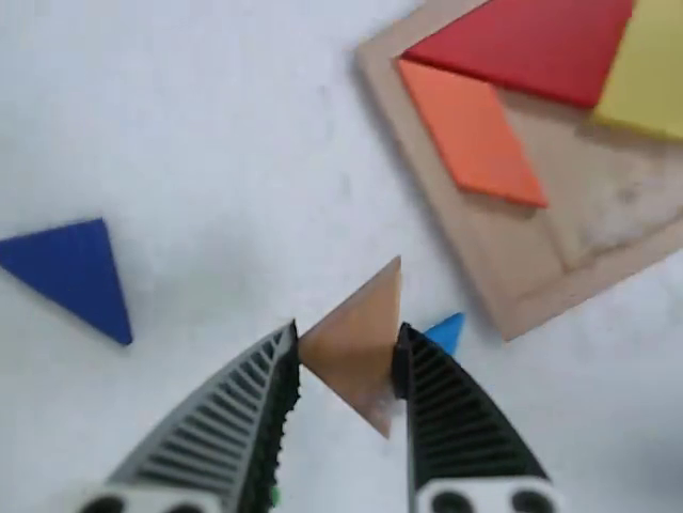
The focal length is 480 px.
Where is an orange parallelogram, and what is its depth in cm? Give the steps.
Position in the image: (470, 135)
Opposite edges: (437, 150), (505, 116)
Apparent size = sqrt((505 - 437)^2 + (150 - 116)^2) = 76 px
Physical size ≈ 2.5 cm
Depth = focal length * physical size / apparent size = 480 * 2.5 / 76 = 15.8 cm
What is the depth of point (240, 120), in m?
0.171
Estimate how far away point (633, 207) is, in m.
0.171
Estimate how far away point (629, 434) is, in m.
0.184
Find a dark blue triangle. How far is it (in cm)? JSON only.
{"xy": [74, 273], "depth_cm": 17.2}
